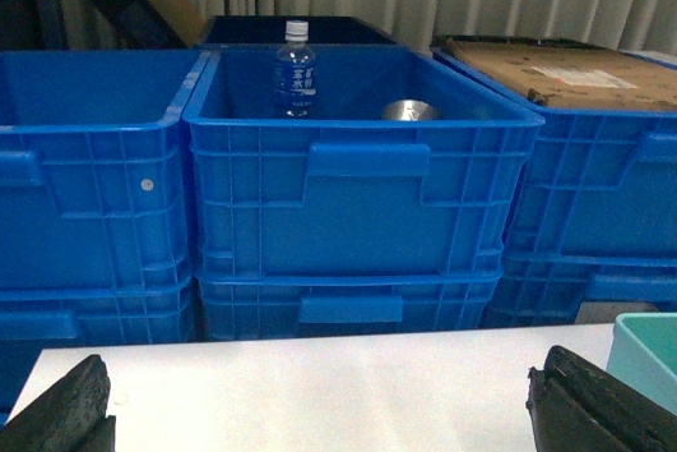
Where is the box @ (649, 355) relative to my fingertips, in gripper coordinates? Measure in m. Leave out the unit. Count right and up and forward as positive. [0.235, -0.153, 0.180]
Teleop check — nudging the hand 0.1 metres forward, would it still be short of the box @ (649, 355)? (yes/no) Yes.
